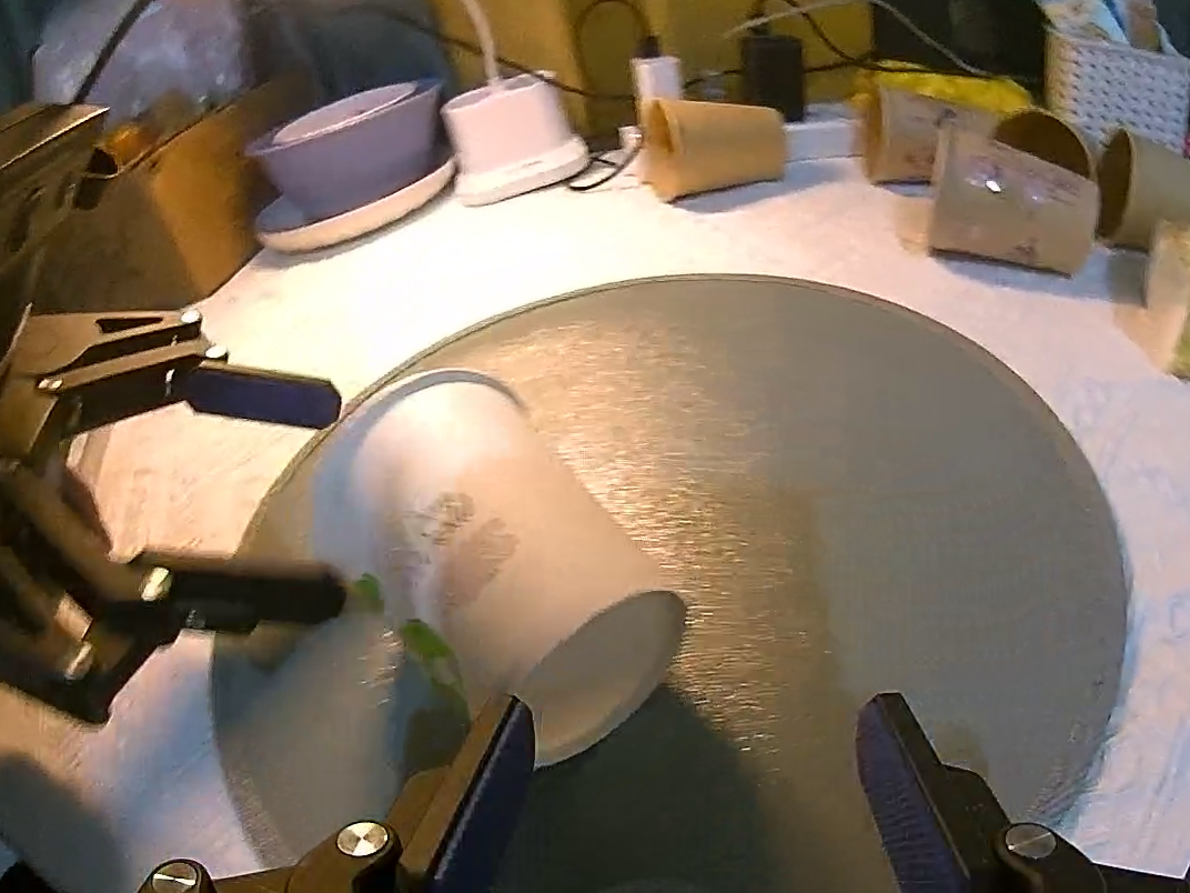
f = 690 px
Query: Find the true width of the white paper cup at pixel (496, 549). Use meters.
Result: 0.047
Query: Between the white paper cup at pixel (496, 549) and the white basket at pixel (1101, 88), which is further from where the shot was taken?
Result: white basket
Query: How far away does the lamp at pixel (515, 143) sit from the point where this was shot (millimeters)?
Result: 455
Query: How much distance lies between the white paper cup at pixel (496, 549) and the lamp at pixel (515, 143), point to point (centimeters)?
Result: 44.9
